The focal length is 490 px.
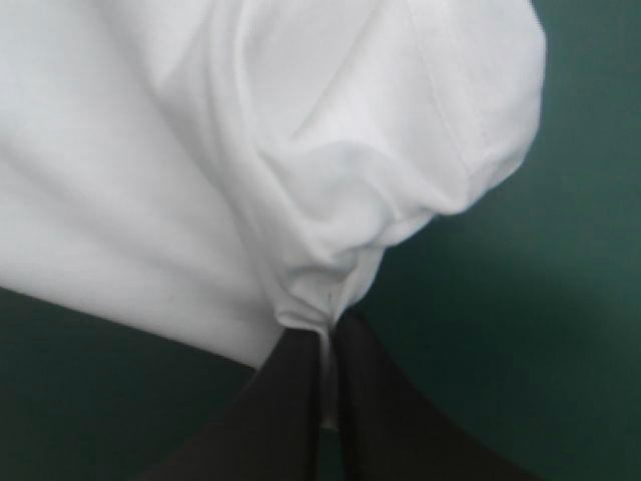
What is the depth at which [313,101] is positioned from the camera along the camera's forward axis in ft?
0.34

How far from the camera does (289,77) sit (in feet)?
0.34

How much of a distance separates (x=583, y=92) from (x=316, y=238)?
70mm

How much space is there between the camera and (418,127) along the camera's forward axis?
10.4 cm

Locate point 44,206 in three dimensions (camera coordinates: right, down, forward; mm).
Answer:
(-66, -3, 119)

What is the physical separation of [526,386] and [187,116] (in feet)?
0.35

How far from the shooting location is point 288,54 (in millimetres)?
105

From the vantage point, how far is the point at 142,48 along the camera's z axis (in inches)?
4.29

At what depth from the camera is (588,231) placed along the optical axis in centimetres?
11.9

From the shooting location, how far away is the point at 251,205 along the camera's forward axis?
0.351 ft

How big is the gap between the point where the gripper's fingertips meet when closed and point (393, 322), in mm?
20

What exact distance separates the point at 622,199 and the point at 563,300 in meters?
0.03

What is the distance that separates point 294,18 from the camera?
10.4 cm

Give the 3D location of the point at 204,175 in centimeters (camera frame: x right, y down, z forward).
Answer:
(-2.7, -1.0, 11.6)

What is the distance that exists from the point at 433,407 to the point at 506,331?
0.06m

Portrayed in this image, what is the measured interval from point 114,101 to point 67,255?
1.52 inches

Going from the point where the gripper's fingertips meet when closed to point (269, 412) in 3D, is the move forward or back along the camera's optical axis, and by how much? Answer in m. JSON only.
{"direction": "back", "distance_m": 0.046}

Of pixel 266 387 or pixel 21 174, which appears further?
pixel 21 174

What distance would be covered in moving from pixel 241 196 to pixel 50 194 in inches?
1.88

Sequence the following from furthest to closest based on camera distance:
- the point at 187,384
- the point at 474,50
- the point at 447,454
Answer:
the point at 187,384 > the point at 474,50 > the point at 447,454

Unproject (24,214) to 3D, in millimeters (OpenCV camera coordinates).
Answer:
(-71, -1, 120)

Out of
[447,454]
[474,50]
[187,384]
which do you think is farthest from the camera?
[187,384]

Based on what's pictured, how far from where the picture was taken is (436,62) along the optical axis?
101 millimetres

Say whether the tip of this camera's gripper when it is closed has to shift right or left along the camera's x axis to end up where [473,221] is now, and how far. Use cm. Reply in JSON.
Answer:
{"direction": "right", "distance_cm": 3.7}

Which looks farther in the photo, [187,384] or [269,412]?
[187,384]

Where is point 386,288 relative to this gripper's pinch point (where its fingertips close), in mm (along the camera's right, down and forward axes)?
(16, -14, 6)
